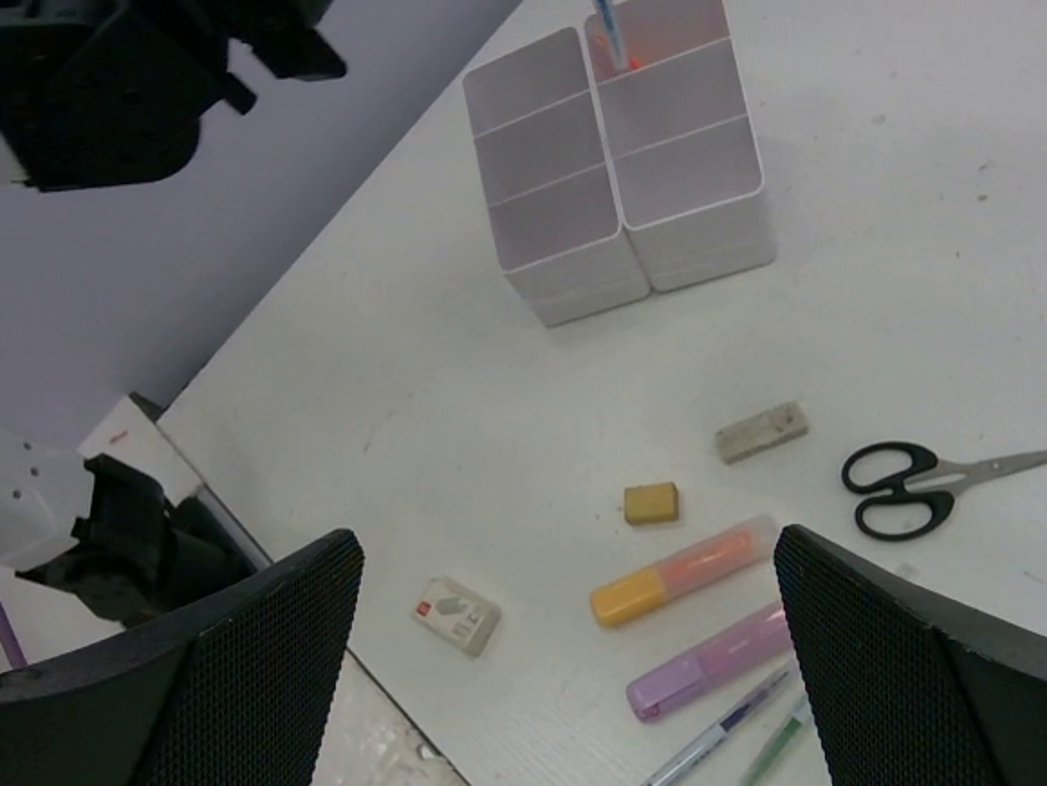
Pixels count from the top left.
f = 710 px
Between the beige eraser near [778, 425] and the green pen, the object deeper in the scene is the beige eraser.
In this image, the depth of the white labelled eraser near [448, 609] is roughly 0.459 m.
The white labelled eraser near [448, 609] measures 0.033 m across.
